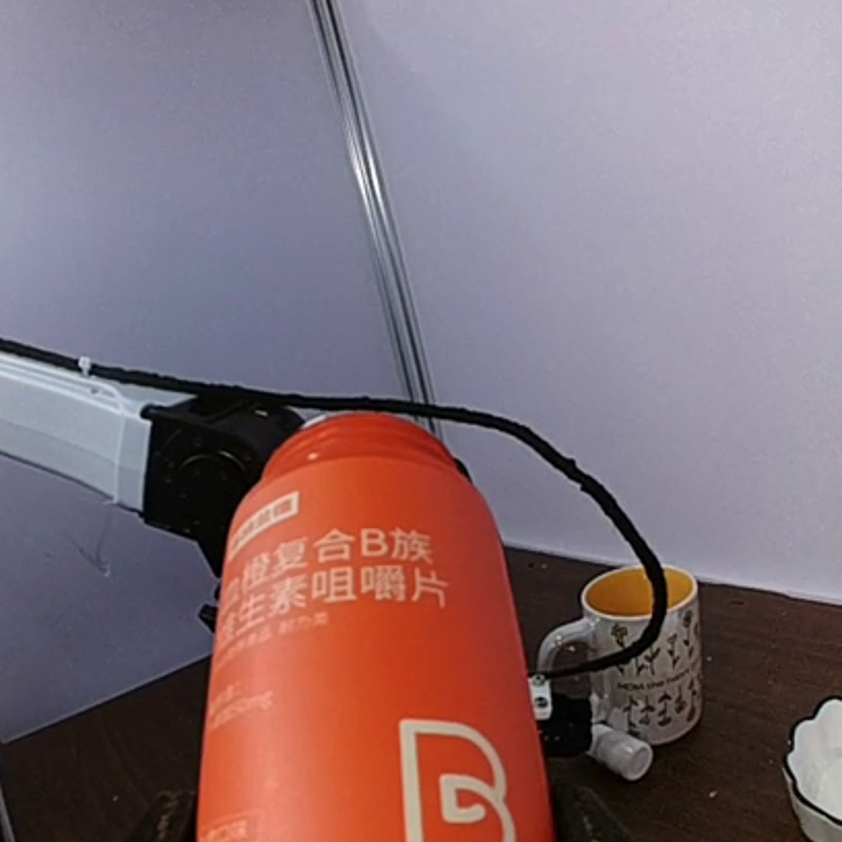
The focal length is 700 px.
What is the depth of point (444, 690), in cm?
8.6
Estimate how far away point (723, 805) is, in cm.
38.5
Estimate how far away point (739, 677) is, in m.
0.515
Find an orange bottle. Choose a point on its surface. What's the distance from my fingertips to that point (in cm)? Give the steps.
Where the fingertips would meet: at (376, 829), depth ≈ 9.2 cm
Orange bottle: at (376, 818), depth ≈ 7.1 cm
Ahead = object depth - fingertip depth = 7.1 - 9.2 = -2.1 cm
Right of the fingertips ≈ 0.0 cm
Down from the fingertips ≈ -1.4 cm
Distance = √(ahead² + right² + down²) = √((-2.1)² + 0.0² + (-1.4)²) = 2.5 cm
